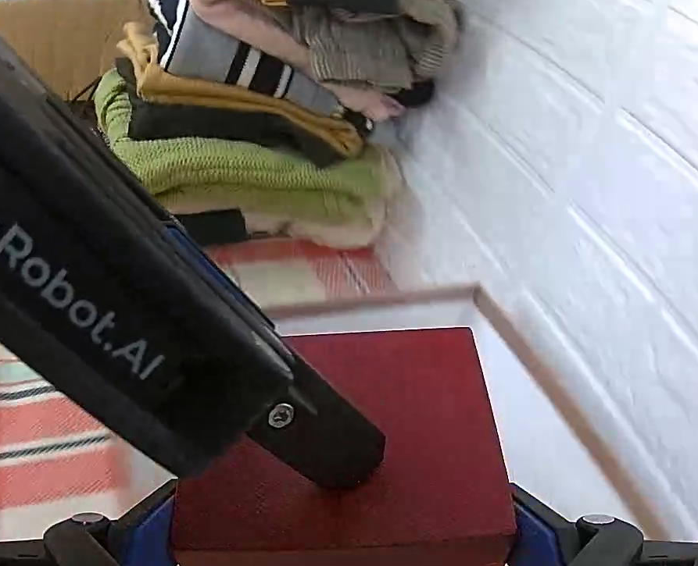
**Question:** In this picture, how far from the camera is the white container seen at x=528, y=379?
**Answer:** 38.0 cm

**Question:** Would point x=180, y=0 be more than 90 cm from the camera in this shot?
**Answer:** Nope

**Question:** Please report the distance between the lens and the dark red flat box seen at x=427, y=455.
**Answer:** 12.2 cm

